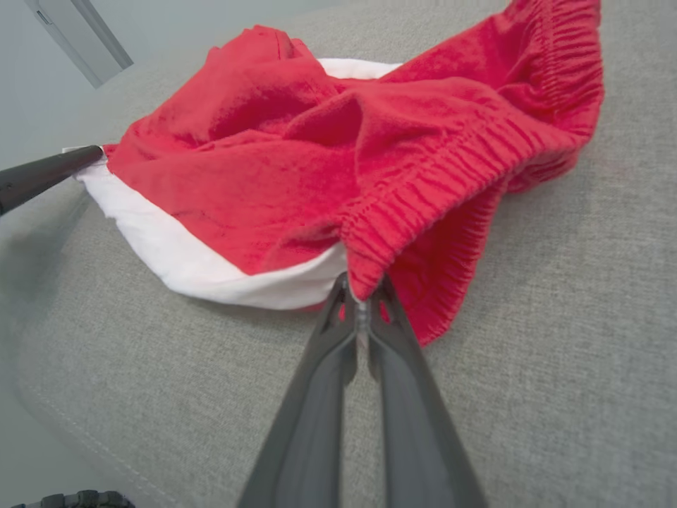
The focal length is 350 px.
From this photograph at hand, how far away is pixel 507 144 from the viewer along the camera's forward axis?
9.5 centimetres

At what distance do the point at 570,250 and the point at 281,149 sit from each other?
119 millimetres

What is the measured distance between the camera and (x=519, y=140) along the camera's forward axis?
9.5 centimetres

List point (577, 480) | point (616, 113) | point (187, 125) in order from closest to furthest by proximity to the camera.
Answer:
point (577, 480) < point (616, 113) < point (187, 125)

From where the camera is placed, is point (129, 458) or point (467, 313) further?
point (129, 458)

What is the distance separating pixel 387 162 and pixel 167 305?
0.14m

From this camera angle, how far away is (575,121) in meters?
0.12

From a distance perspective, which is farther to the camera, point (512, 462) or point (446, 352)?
point (446, 352)

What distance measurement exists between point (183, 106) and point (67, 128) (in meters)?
0.33

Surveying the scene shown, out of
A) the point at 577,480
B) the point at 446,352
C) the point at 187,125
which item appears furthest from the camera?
the point at 187,125

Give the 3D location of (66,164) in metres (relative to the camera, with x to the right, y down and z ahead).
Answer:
(-0.197, -0.065, 0.255)

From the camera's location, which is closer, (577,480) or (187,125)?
(577,480)

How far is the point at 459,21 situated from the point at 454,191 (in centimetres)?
22.3

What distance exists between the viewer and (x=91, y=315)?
0.21m

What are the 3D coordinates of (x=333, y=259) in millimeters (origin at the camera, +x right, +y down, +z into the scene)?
(-2, 2, 119)

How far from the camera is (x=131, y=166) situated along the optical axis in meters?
0.23

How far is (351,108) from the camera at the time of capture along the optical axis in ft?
0.42

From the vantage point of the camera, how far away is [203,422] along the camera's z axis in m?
0.15

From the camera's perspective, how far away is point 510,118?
0.320ft

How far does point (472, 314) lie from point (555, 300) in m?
0.03

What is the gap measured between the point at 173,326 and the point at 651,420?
0.625 feet

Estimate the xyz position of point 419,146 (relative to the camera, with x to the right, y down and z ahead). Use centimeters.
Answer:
(2.5, -3.2, 10.5)

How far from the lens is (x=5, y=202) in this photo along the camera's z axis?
218mm
